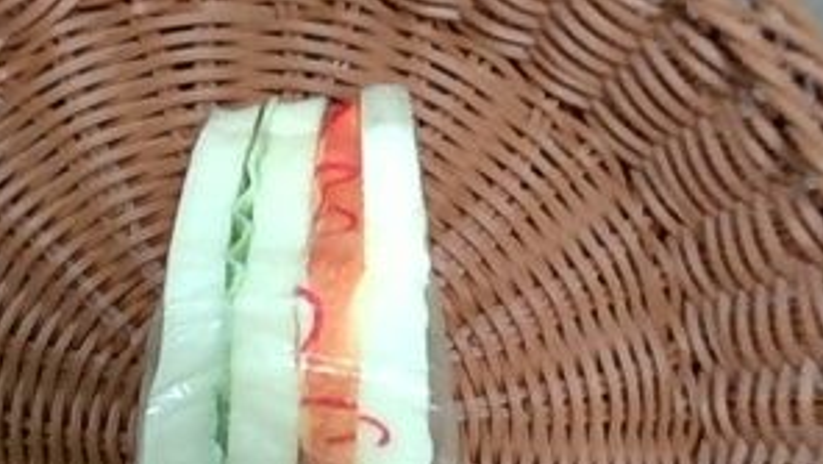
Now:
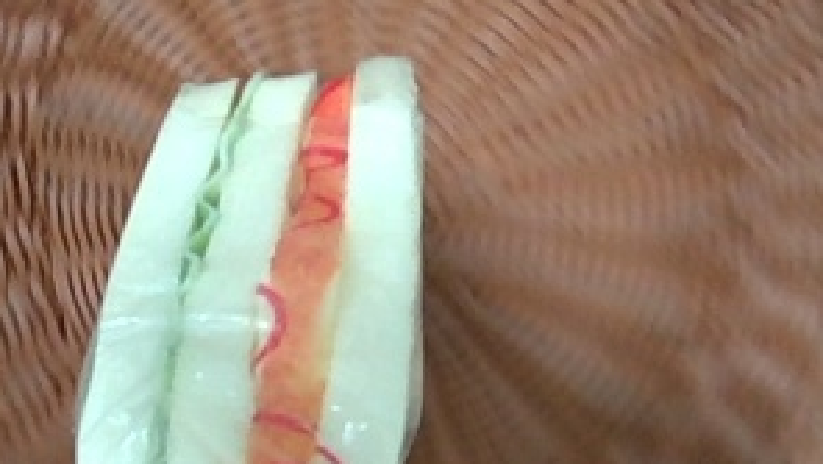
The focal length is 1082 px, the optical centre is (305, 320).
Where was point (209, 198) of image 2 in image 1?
moved
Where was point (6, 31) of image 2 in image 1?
out of view
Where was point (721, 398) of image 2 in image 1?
out of view
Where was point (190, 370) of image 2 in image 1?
moved
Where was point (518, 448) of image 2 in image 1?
out of view
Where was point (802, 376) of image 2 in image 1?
out of view
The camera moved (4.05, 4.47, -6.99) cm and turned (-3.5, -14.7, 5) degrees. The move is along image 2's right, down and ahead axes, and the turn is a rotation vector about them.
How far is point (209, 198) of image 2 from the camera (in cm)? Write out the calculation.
Same point in image 1: it moved, so can't triangulate
Depth by eye ≈ 19.1 cm
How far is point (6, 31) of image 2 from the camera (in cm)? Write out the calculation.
Same point in image 1: out of view, so can't triangulate
Depth by eye ≈ 33.2 cm
